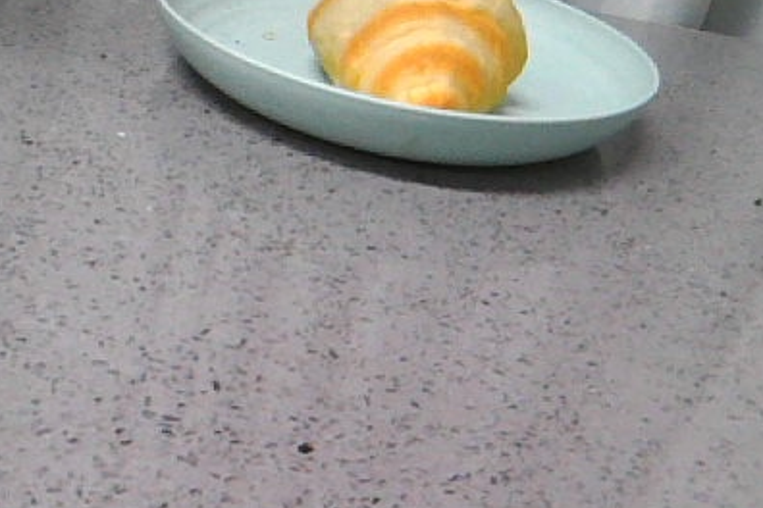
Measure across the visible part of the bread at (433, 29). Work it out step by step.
Actual size ≈ 8.2 cm
Edge pixels: (311, 12), (526, 43)
Apparent size = √((526 - 311)² + (43 - 12)²) = 217 px
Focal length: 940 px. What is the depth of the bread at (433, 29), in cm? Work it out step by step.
Distance from the camera = focal length × actual size / apparent size = 940 × 8.2 / 217 = 35.5 cm
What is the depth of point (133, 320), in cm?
23.3
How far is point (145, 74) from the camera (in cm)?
36.0
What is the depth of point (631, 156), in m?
0.38
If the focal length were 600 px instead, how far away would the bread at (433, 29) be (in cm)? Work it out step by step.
Distance from the camera = focal length × actual size / apparent size = 600 × 8.2 / 217 = 22.7 cm
